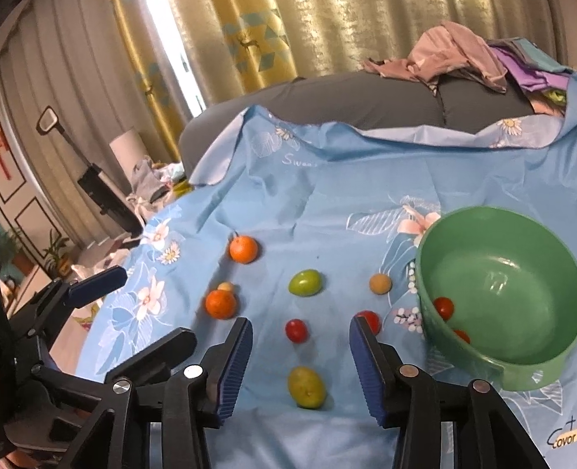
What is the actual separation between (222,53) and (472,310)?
1.206m

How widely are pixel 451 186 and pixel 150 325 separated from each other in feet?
1.915

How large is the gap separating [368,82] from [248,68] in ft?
1.986

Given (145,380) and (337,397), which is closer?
(145,380)

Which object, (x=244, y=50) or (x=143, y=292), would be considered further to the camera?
(x=244, y=50)

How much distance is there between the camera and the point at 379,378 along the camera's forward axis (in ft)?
0.223

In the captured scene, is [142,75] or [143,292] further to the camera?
[142,75]

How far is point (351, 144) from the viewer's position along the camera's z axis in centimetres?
56.3

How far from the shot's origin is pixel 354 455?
15.4 cm

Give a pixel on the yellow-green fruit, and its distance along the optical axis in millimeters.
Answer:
(307,387), 202 millimeters

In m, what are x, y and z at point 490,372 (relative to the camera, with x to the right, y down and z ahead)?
(0.163, 0.108, 0.134)

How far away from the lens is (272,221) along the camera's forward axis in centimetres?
41.8

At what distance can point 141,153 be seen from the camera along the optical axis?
1063 millimetres

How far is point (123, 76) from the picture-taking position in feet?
3.046

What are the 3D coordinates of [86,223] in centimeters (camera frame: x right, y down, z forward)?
(-171.6, -13.8, 165.5)

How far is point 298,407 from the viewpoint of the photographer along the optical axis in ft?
0.639

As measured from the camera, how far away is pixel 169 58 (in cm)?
83.0

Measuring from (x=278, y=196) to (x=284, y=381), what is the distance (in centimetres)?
32.6
